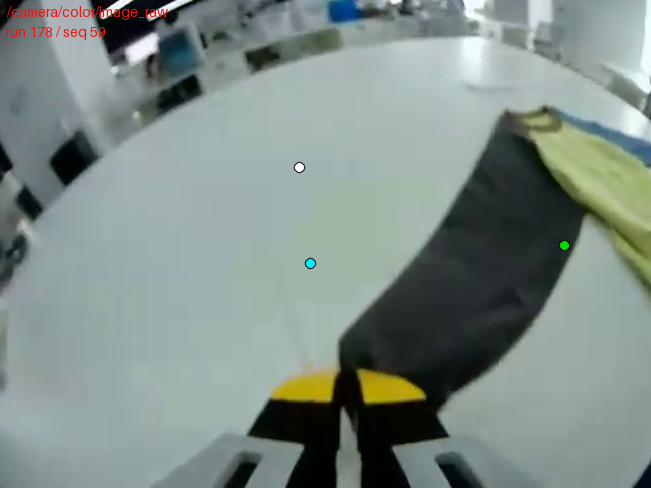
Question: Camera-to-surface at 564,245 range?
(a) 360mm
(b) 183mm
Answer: (b) 183mm

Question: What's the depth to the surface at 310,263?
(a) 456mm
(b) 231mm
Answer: (b) 231mm

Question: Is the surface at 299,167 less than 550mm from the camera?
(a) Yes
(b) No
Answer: (a) Yes

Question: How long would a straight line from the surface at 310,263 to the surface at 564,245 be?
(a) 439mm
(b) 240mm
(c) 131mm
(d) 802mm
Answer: (b) 240mm

